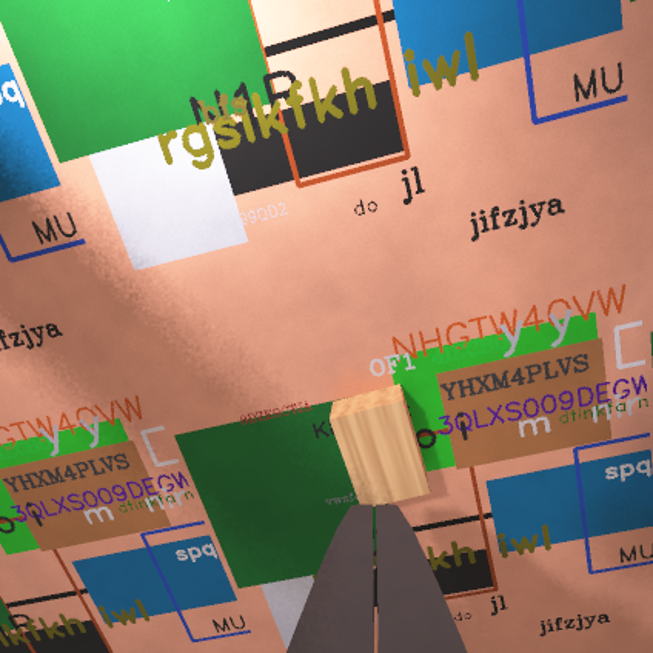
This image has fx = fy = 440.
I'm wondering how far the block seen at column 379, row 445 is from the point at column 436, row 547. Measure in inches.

~3.0 inches

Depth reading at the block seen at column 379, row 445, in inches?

~7.2 inches

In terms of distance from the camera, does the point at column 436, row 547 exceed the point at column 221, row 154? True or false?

true

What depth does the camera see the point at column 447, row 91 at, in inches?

~6.2 inches

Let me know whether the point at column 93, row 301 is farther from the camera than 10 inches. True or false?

false

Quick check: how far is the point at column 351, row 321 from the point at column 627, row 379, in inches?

~4.9 inches

